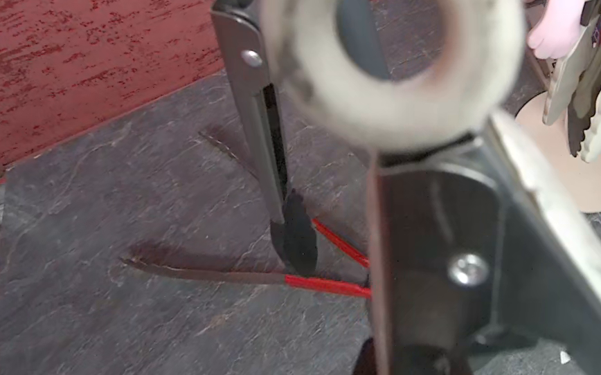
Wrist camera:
Of the spot at pixel (338, 277) and the spot at pixel (135, 129), which has the smaller depth?
The spot at pixel (338, 277)

Depth of the spot at pixel (124, 208) from the viewer? (Unit: centimeters) Round it. Write numbers in words.
Sixty-two centimetres

Estimate the distance between the camera and the spot at pixel (397, 352). (Unit: centimeters) Round it. Write numbers in words.
Eight centimetres

What's the distance from my viewpoint to the spot at pixel (174, 337)? (Unit: centimeters) Round it. Write numbers in words.
Fifty-two centimetres

how far apart the spot at pixel (338, 277) and the spot at pixel (32, 252)
(Unit: centimeters) Round it. Write numbers in words.
Thirty-six centimetres

